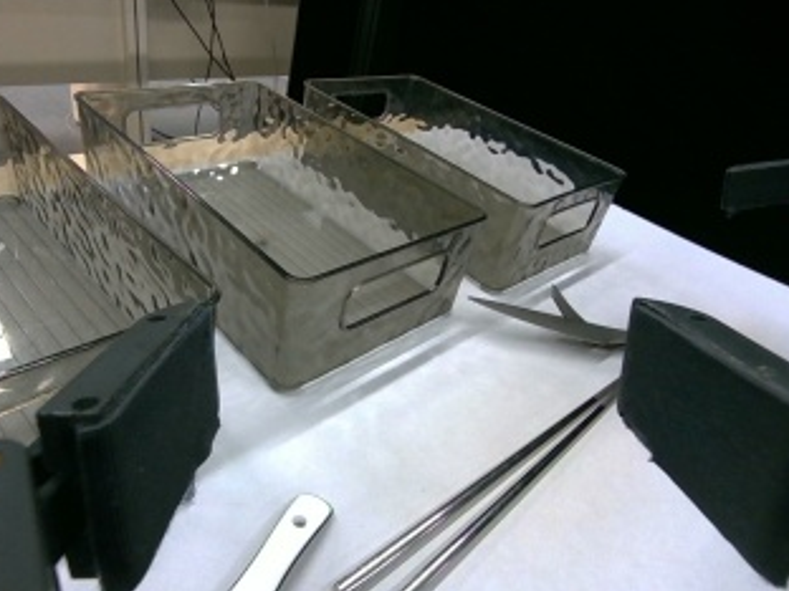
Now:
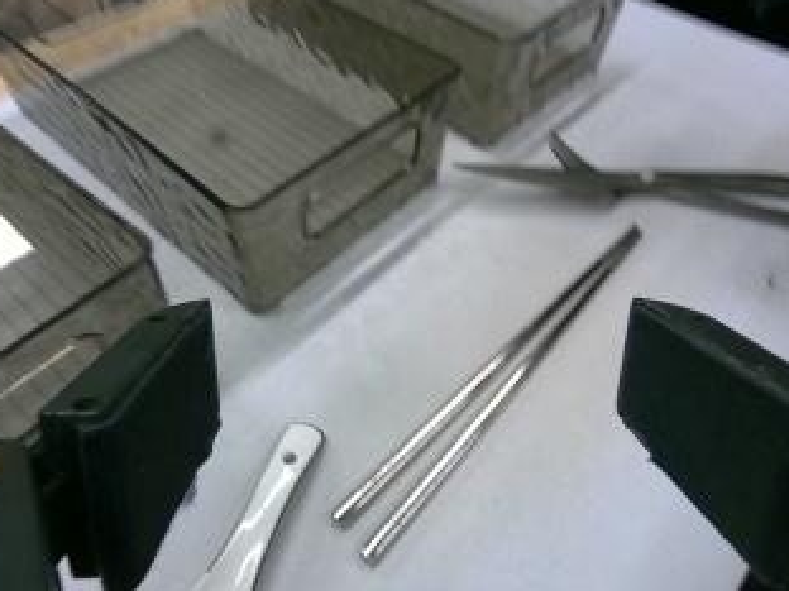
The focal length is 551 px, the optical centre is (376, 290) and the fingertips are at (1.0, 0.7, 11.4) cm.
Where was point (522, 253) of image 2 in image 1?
[525, 382]
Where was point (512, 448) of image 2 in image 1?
[513, 551]
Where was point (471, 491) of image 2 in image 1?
[474, 586]
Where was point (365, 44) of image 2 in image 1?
[404, 189]
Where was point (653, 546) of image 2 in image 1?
out of view
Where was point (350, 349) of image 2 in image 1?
[363, 437]
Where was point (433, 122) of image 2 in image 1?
[458, 254]
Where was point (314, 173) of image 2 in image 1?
[362, 266]
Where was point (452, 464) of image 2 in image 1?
[455, 558]
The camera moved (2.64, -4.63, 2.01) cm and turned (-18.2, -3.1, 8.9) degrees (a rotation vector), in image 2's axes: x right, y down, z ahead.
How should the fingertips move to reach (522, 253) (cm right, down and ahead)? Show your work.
In image 1: (525, 382)
Lens distortion: small
With the camera's turn undone = (525, 382) rotated by (18.2, 3.1, -8.9) degrees = (557, 179)
Parallax in y = 179 − 253 = -74 px
Pixels from centre = 179 − 290 = -111 px
Depth = (focal length × move down − pixels from centre × move ahead) / parallax = (551 × (-4.63) − (-111) × 2.01) / (-74) = (-2551.13 − (-223.11)) / (-74) = -2328.02 / (-74) = 31.5 cm
Right of the camera = (x − centre x) × depth / focal length = (522 − 376) × 31.5 / 551 = 8.3 cm
Down from the camera = (y − centre y) × depth / focal length = (253 − 290) × 31.5 / 551 = -2.1 cm
Offset = (right, down, depth) − fingertips = (8.3, -2.1, 31.5) − (1.0, 0.7, 11.4) = (7.3, -2.8, 20.1) cm
Would the fingertips close on that exact spot? no
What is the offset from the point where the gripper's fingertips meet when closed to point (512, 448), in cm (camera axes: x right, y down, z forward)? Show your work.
In image 1: (513, 551)
Lens distortion: small
With the camera's turn undone = (513, 551) rotated by (18.2, 3.1, -8.9) degrees = (555, 338)
Parallax in y = 338 − 448 = -110 px
Pixels from centre = 338 − 290 = 48 px
Depth = (focal length × move down − pixels from centre × move ahead) / parallax = (551 × (-4.63) − 48 × 2.01) / (-110) = (-2551.13 − 96.48) / (-110) = -2647.61 / (-110) = 24.1 cm
Right of the camera = (x − centre x) × depth / focal length = (512 − 376) × 24.1 / 551 = 5.9 cm
Down from the camera = (y − centre y) × depth / focal length = (448 − 290) × 24.1 / 551 = 6.9 cm
Offset = (right, down, depth) − fingertips = (5.9, 6.9, 24.1) − (1.0, 0.7, 11.4) = (4.9, 6.2, 12.7) cm
Would the fingertips close on that exact spot? no
